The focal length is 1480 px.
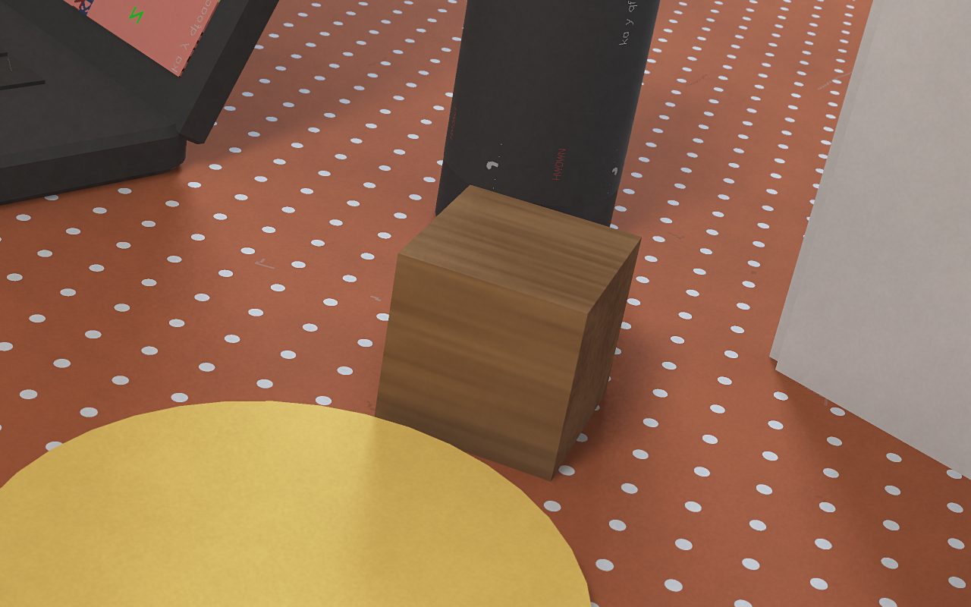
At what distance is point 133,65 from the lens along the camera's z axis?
1.183 ft

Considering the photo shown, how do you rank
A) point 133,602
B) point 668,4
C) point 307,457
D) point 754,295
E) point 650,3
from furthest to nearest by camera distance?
point 668,4, point 754,295, point 650,3, point 307,457, point 133,602

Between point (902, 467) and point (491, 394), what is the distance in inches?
3.37

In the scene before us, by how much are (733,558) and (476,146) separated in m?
0.119

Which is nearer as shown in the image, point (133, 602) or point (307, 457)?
point (133, 602)

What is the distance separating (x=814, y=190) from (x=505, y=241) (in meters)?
0.162

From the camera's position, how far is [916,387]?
11.48 inches

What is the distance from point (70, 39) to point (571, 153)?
0.455 ft

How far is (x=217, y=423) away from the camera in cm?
25.8

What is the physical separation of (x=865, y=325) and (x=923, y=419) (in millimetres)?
22

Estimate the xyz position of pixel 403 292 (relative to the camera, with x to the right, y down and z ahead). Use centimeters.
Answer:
(-1.4, -0.2, 26.0)

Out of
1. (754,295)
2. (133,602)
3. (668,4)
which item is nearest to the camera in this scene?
(133,602)

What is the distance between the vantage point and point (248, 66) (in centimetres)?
41.8

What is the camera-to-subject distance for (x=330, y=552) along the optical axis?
0.233 m

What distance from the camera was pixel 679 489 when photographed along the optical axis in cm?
27.0

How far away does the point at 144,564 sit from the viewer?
0.734 ft

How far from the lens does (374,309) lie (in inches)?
12.19

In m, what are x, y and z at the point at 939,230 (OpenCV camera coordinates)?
(0.086, -0.014, 0.279)

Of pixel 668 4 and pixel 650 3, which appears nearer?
pixel 650 3

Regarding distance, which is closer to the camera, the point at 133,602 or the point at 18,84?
the point at 133,602

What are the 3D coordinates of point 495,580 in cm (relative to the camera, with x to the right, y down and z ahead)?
(0.2, 4.4, 23.3)

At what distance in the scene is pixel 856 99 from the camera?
284 mm
